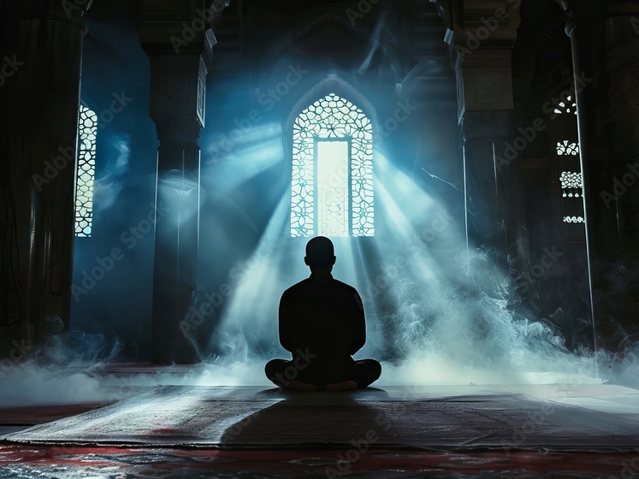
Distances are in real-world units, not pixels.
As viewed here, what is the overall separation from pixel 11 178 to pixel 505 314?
17.5 ft

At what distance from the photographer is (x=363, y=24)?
12.0m

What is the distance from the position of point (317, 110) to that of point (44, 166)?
7.84 m

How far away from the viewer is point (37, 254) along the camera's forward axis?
482cm

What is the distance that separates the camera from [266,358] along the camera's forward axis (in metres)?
10.3

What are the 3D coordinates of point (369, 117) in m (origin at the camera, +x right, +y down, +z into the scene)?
(0.95, -2.29, 12.14)

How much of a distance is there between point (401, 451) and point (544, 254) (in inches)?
406

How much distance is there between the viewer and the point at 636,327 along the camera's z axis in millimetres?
4709

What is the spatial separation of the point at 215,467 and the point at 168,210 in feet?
23.2

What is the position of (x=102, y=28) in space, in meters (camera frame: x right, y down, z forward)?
(-3.91, -3.79, 11.51)

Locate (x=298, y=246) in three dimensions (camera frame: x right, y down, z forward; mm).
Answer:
(-386, 130, 11565)

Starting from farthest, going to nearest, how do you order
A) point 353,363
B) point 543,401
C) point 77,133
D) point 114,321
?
point 114,321 → point 77,133 → point 353,363 → point 543,401

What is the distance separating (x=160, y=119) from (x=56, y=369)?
4579 millimetres

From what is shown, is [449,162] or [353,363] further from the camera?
[449,162]

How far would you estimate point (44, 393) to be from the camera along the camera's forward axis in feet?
13.8

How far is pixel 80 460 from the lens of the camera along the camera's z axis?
1.90 m

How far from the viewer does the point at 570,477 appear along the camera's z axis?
167 centimetres

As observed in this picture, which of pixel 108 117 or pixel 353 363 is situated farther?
pixel 108 117

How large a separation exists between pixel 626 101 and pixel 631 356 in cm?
190

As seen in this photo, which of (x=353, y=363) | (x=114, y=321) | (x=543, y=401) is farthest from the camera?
(x=114, y=321)

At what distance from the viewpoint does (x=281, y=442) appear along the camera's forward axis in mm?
2144

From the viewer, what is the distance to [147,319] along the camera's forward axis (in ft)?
36.2

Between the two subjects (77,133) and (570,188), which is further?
(570,188)
